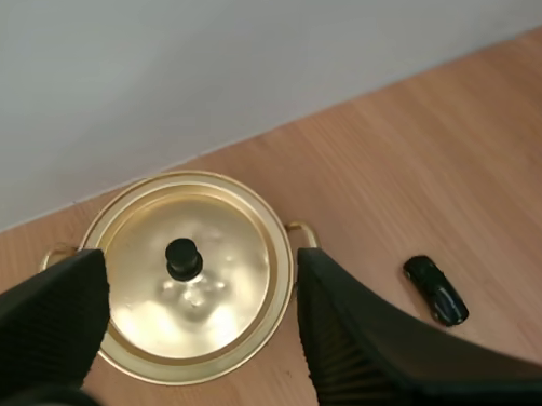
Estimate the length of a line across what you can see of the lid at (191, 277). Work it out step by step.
Physical size ≈ 16.3 cm
Edge pixels: (172, 173), (210, 379)
Apparent size = sqrt((210 - 172)^2 + (379 - 173)^2) = 209 px
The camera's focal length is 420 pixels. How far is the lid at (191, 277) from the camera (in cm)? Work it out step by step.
Depth = focal length * physical size / apparent size = 420 * 16.3 / 209 = 32.8 cm
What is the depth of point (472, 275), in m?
0.403
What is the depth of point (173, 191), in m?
0.358
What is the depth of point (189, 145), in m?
0.444
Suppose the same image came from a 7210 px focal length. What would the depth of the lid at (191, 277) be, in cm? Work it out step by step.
Depth = focal length * physical size / apparent size = 7210 * 16.3 / 209 = 562.3 cm
